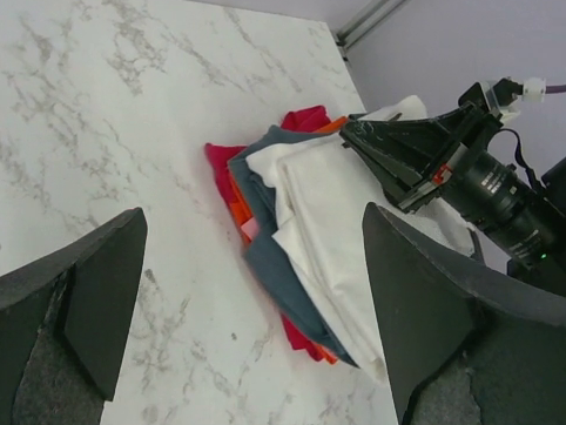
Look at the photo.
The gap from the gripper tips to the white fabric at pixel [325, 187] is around 27.6 cm.
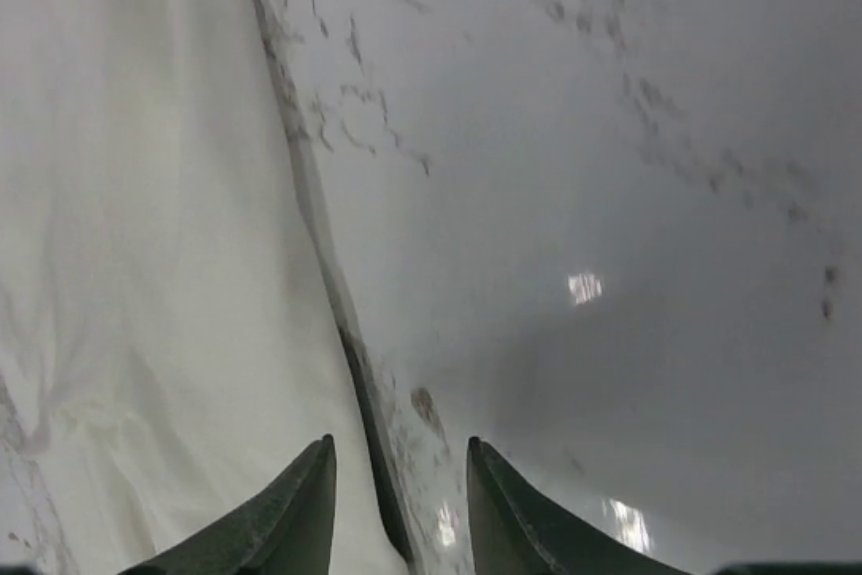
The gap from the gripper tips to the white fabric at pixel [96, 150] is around 16.1 cm.
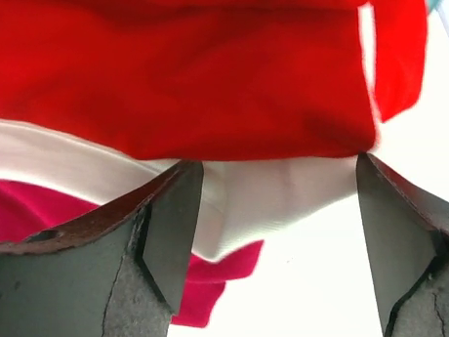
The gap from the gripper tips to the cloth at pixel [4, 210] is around 10.8 cm.
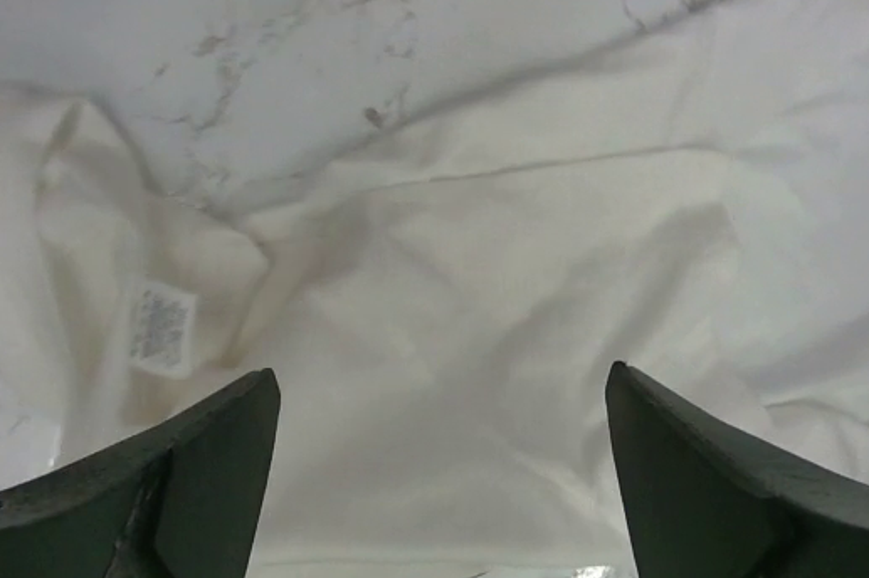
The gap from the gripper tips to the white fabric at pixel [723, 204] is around 24.3 cm.
